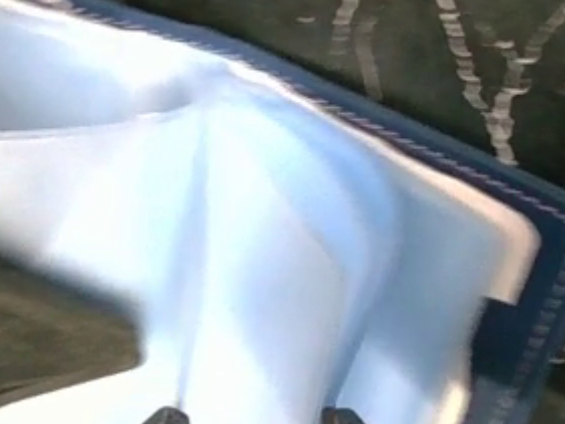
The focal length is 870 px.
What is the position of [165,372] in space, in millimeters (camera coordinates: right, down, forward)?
(-24, 33, 177)

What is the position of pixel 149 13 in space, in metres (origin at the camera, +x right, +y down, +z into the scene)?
(-0.026, -0.039, 0.180)

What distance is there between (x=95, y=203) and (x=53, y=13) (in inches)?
1.35

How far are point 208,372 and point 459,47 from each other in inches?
3.15

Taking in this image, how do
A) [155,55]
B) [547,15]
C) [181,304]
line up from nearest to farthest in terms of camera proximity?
[547,15]
[155,55]
[181,304]

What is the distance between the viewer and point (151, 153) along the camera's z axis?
0.154 meters

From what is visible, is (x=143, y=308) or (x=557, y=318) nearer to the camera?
(x=557, y=318)

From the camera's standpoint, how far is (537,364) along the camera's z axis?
150mm

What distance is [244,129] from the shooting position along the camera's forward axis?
0.152 metres

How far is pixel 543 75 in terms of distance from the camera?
0.439ft

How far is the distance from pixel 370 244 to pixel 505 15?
0.042 m

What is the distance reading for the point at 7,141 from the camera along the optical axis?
0.146 m

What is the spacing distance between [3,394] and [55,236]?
0.112 feet

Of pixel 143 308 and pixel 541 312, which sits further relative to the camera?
pixel 143 308

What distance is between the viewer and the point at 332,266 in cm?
15.1

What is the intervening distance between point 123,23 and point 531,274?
8.3 cm

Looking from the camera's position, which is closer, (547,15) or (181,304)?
(547,15)

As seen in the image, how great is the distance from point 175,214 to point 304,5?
4.3 centimetres

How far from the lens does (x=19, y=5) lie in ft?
0.531

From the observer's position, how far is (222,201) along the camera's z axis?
0.523 feet

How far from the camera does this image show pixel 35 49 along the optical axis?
0.157 metres

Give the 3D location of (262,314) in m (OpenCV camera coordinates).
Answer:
(-0.004, 0.020, 0.163)

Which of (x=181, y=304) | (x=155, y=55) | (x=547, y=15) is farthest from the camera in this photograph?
(x=181, y=304)
